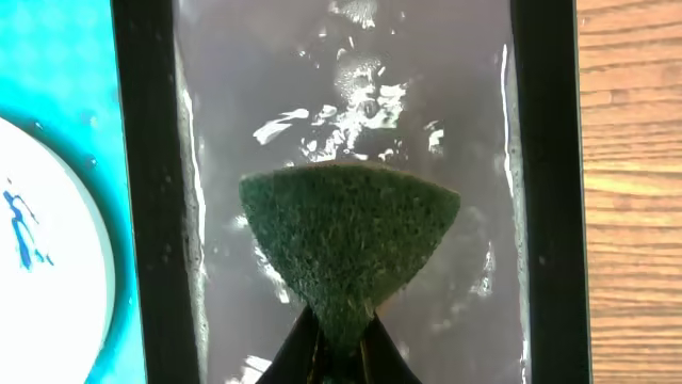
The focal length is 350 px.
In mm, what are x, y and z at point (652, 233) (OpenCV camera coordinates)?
(161, 22, 176)

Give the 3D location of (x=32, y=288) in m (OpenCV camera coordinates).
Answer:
(-0.164, 0.053, 0.184)

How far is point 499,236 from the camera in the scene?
6.90 inches

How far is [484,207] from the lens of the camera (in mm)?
175

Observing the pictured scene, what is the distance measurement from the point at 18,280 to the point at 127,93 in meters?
0.13

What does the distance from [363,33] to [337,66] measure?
0.84 inches

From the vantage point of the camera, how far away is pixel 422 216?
0.08 metres

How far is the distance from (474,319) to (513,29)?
0.483ft

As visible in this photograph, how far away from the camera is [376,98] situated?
6.92 inches

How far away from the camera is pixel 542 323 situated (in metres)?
0.17

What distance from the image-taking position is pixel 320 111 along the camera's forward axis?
17.7cm

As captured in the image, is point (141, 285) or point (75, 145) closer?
point (141, 285)

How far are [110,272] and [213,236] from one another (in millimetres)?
59

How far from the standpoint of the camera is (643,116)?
17.4 centimetres

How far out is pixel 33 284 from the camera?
0.18 m

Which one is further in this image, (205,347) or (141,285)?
(205,347)

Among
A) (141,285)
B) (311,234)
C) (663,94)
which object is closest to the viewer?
(311,234)

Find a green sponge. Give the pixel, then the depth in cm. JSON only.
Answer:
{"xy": [346, 245], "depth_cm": 7.9}
